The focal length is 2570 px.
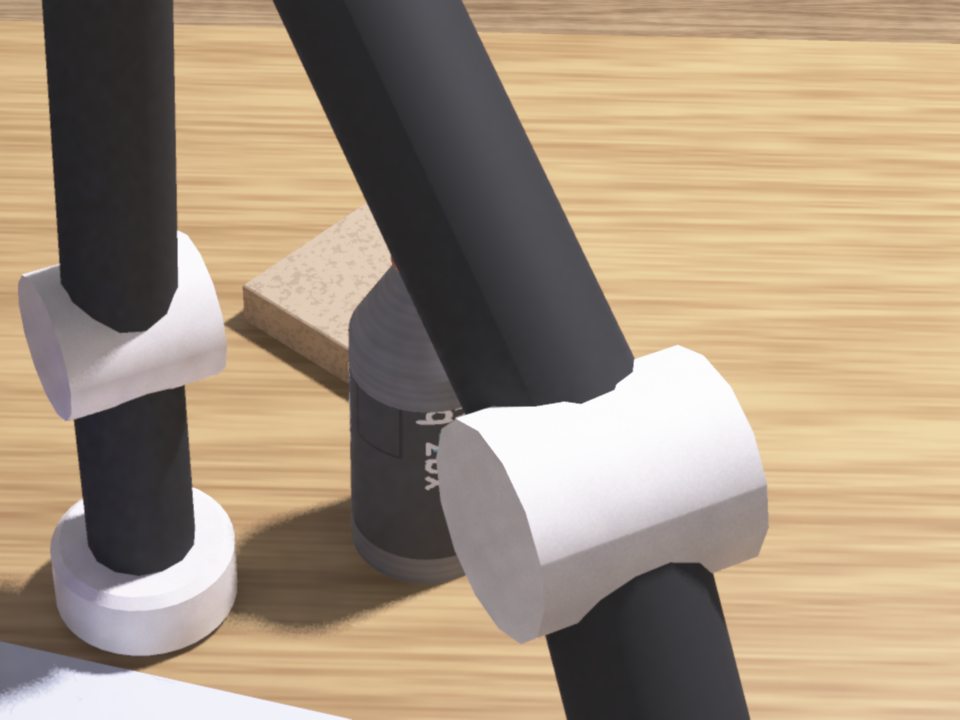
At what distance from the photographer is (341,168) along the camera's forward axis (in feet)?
4.326

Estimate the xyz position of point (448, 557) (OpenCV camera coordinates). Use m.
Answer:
(-0.013, 0.084, 1.092)

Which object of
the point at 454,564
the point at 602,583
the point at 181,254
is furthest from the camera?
the point at 454,564

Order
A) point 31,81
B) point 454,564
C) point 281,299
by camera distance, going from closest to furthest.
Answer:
point 454,564 < point 281,299 < point 31,81

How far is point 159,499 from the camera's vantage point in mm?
1029

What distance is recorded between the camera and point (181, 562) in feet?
3.475

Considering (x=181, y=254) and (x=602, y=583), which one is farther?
(x=181, y=254)

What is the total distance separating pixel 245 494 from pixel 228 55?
0.339m

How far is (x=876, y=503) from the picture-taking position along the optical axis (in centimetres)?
114.3

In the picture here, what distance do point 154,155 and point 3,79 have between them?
491 mm

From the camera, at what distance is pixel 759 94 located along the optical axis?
4.511 ft

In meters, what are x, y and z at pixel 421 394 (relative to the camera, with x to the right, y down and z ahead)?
(-0.023, 0.014, 1.028)

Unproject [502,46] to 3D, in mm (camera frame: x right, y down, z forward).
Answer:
(12, -171, 1404)

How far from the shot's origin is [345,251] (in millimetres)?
1232

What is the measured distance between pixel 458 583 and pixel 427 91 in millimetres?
483

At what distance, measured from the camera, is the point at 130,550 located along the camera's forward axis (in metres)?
1.044

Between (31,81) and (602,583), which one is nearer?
(602,583)

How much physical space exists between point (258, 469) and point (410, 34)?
524 mm

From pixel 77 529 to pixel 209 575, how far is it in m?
0.062

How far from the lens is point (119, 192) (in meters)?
0.910

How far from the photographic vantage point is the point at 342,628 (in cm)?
108.1

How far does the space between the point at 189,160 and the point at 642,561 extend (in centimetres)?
73.8
